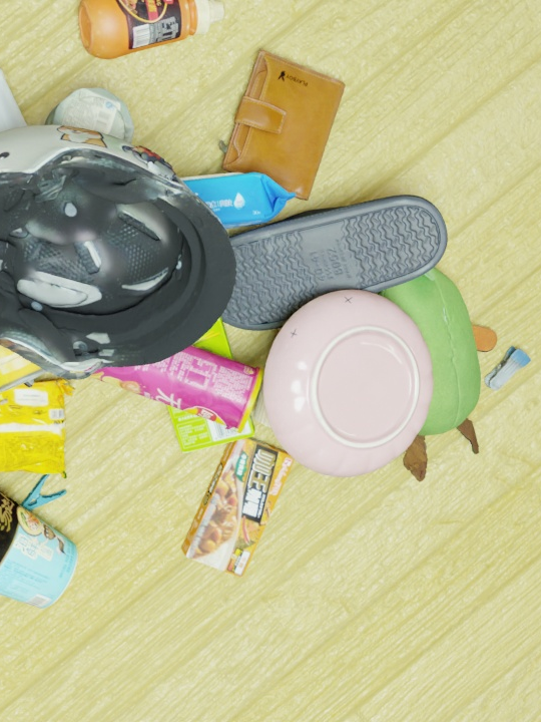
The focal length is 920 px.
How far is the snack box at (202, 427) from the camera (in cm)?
100.2
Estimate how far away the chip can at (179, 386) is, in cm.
95.4
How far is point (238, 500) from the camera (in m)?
1.036
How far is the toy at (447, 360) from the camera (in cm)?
102.7
